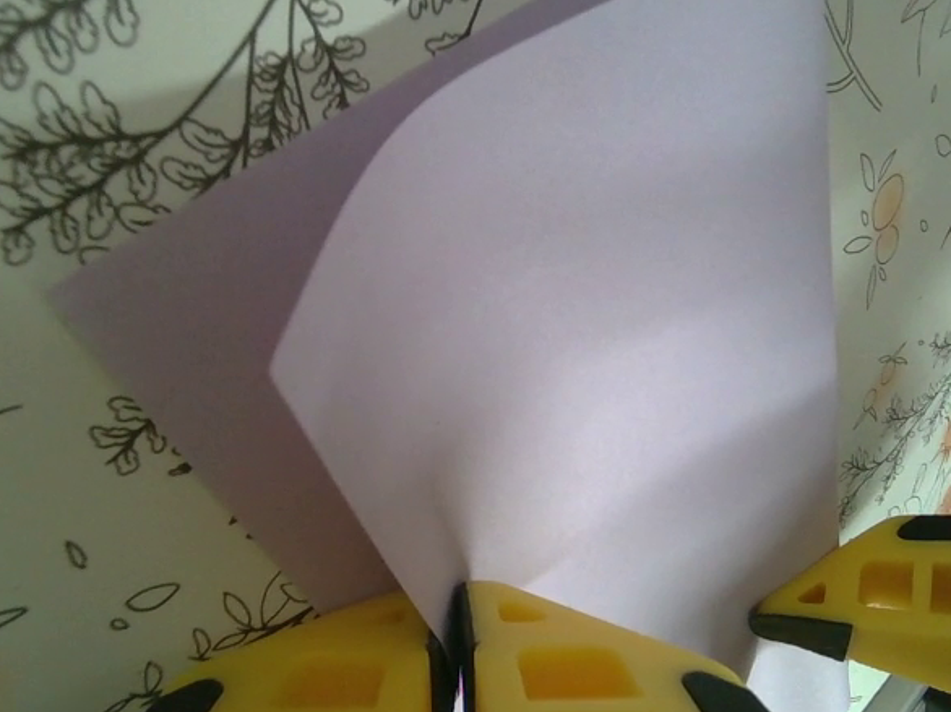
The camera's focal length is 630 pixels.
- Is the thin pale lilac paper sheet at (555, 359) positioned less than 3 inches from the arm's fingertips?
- Yes
